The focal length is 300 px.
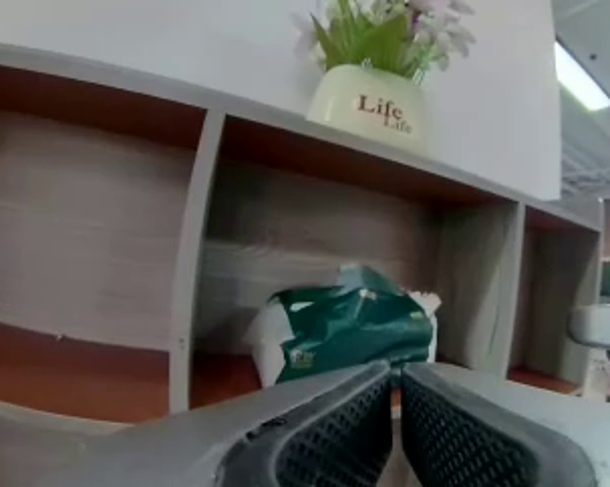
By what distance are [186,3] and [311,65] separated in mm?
160

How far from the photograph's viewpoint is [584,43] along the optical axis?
4.318 ft

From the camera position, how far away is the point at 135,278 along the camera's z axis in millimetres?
294

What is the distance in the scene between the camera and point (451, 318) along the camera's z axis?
1.169 feet

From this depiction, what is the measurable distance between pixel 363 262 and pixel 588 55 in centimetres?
269.0

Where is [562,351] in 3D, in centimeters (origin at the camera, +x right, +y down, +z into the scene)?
(42.6, 20.1, 39.0)

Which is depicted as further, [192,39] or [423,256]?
[423,256]

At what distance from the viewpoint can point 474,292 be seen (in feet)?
1.071

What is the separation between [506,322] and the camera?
277 mm

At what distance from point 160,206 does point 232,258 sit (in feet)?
0.287

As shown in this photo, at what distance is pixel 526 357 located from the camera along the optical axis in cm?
45.8

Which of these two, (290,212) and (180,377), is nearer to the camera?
(180,377)

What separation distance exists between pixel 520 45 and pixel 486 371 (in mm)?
630

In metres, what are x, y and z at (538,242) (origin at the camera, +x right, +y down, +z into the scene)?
(0.429, 0.006, 0.458)

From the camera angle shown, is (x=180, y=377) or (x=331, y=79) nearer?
(x=180, y=377)

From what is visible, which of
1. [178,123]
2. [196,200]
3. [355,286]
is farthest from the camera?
[355,286]

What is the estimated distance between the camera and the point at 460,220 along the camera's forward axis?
359 millimetres

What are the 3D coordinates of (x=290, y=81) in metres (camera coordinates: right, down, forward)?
(-0.022, -0.182, 0.323)

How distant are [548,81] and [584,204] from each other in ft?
1.076

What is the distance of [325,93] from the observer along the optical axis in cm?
24.6

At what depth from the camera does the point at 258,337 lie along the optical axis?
26.1cm

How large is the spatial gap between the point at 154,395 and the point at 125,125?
8.49 inches

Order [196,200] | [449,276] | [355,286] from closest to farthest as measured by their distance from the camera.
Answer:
[196,200]
[355,286]
[449,276]
